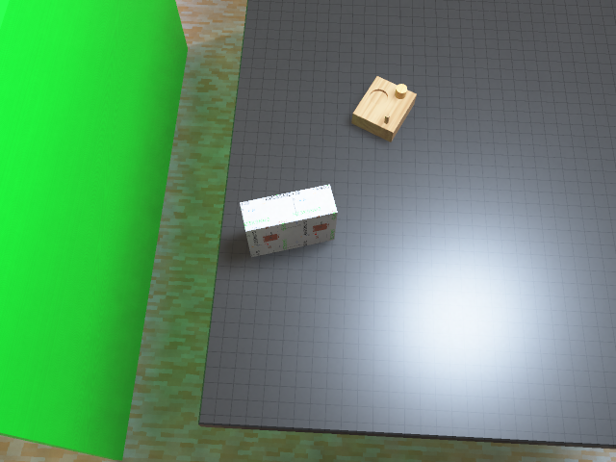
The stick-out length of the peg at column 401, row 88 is 1.4 cm.
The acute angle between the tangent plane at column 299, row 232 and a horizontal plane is 90°.
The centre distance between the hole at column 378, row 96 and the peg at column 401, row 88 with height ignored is 3.1 cm.
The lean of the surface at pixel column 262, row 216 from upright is 90°.
